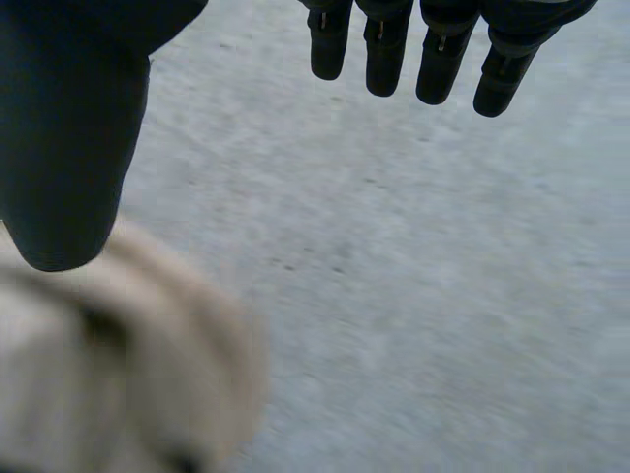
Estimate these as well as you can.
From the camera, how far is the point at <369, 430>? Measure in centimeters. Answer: I'd estimate 61.0 centimeters.
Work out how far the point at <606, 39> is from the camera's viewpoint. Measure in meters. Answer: It's roughly 0.618 meters from the lens.
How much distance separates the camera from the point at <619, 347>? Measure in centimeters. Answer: Depth: 64.7 centimeters.
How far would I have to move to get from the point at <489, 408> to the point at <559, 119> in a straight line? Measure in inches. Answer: Somewhere around 18.9 inches.
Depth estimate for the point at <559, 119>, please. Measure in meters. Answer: Estimated at 0.619 meters.
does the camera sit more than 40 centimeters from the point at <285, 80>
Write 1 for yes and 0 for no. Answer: 1
